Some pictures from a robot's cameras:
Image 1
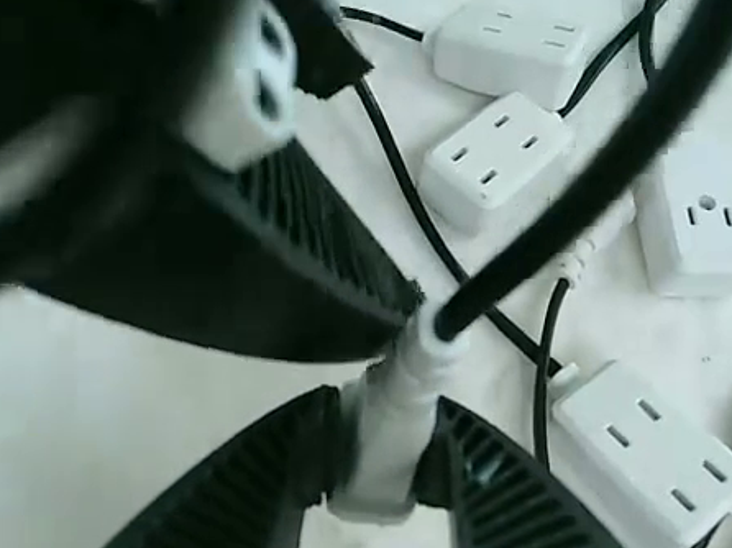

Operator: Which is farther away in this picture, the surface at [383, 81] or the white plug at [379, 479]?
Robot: The more distant is the surface at [383, 81].
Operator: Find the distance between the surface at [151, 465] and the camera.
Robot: Maybe 19.9 cm.
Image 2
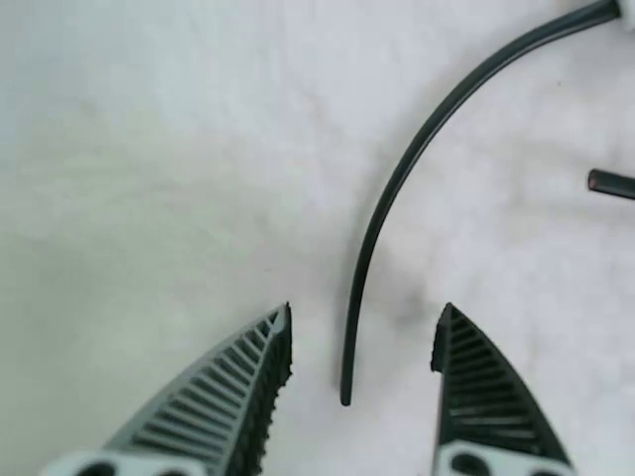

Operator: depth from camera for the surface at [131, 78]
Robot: Approximately 11.7 cm.
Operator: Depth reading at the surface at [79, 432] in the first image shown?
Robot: About 20.2 cm.
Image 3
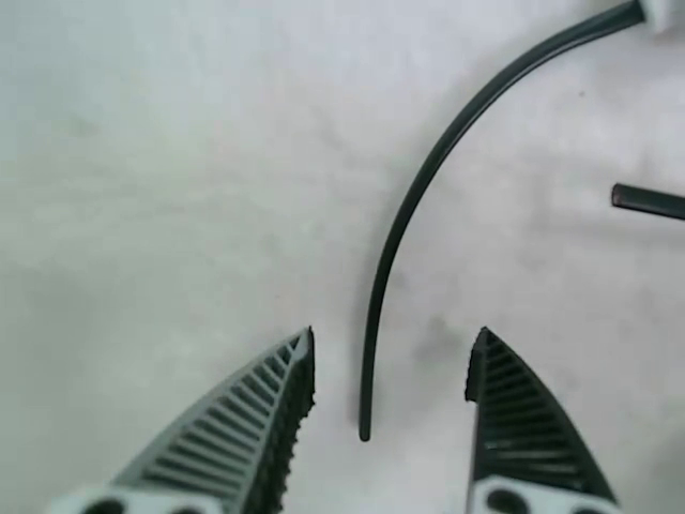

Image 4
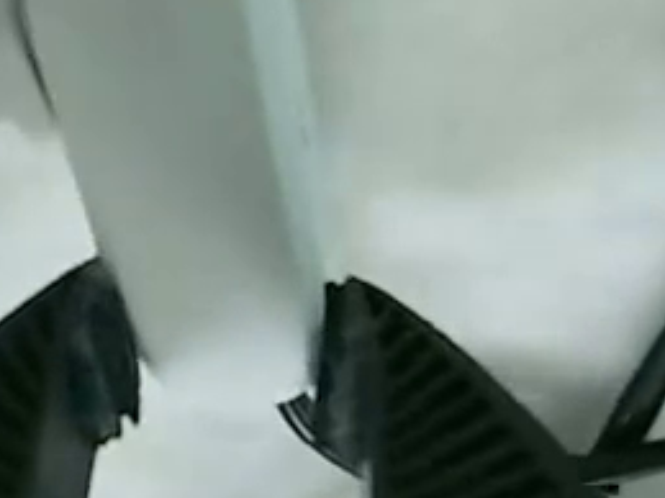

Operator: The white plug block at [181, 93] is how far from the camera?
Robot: Looks like 10.6 cm.
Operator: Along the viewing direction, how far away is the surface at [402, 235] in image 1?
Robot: The depth is 23.6 cm.
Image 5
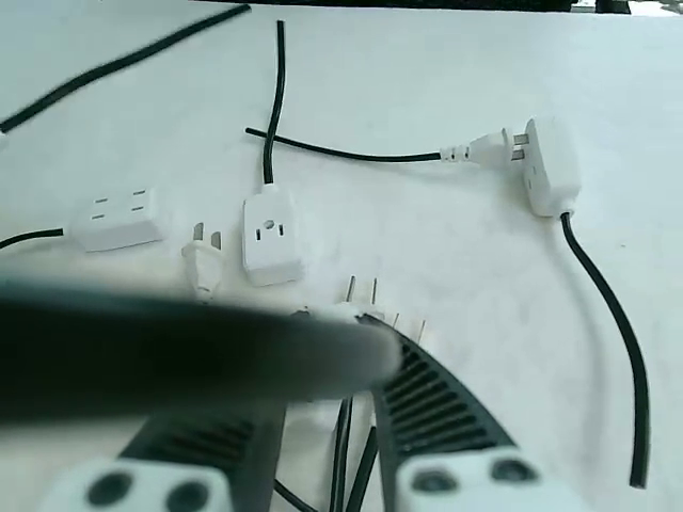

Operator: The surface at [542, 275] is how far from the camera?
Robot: The surface at [542, 275] sits about 24.0 cm away.
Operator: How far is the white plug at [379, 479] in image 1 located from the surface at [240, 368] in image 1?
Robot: That's roughly 10.8 cm.
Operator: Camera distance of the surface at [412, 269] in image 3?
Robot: Maybe 12.6 cm.
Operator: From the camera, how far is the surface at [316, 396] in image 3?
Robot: Somewhere near 13.7 cm.
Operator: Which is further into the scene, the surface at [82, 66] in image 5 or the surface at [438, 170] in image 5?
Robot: I think the surface at [82, 66] in image 5.
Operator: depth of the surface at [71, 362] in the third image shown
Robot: 13.9 cm.
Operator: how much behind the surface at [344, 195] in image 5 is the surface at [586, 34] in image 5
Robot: Looks like 7.0 cm.
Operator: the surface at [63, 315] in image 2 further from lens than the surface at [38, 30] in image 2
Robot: Yes.
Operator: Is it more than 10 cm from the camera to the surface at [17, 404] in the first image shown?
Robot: Yes.
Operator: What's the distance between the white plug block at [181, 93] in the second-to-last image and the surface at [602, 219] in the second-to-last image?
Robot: Somewhere around 5.6 cm.
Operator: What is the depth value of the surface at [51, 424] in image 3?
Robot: Roughly 14.4 cm from the viewpoint.
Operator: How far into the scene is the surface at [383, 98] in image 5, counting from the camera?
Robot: Roughly 32.5 cm.
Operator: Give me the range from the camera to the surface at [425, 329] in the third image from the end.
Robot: 13.0 cm.
